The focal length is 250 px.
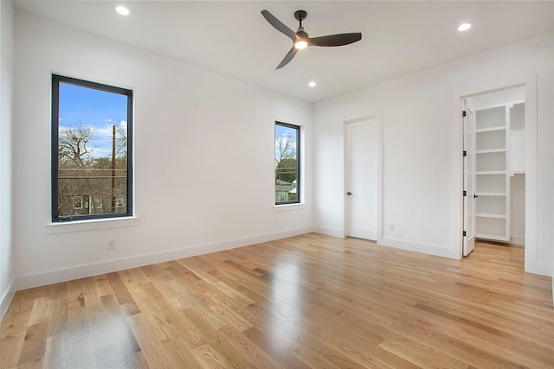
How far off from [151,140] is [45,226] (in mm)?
1512

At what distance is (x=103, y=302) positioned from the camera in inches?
93.3

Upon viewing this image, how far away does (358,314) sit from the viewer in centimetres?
215

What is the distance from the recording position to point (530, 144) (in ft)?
10.2

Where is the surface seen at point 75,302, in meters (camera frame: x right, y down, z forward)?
(-1.90, 1.11, 2.37)

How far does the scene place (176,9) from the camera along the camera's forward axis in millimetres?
2609

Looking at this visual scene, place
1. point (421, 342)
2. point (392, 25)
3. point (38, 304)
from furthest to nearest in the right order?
point (392, 25), point (38, 304), point (421, 342)

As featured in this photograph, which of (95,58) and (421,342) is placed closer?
(421,342)

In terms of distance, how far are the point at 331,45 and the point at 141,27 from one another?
219 centimetres

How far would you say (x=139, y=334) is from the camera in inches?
73.2

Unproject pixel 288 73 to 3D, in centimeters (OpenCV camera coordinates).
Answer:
(19, -183, 415)

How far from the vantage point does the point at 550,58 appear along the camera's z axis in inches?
118

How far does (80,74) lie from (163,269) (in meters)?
2.56

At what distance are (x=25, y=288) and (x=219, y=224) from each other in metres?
2.31

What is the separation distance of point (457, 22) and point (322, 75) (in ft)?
6.18

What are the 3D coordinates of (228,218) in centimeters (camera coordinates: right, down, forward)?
(-82, 57, 427)

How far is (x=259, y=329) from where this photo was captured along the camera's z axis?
1925 mm

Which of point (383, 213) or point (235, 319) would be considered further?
point (383, 213)

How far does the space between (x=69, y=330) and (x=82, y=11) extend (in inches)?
121

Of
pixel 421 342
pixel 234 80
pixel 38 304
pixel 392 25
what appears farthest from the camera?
pixel 234 80

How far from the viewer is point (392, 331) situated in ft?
6.23

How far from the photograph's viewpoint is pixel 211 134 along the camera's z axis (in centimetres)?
405
